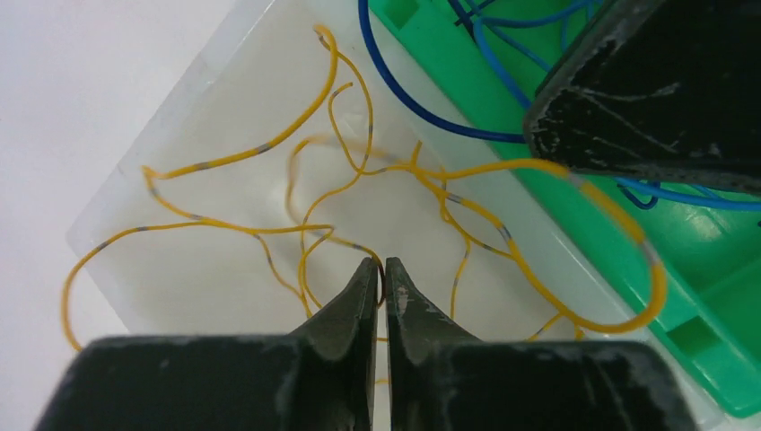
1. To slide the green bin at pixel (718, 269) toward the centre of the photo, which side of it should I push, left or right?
Right.
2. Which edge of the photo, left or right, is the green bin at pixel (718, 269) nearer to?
Right.
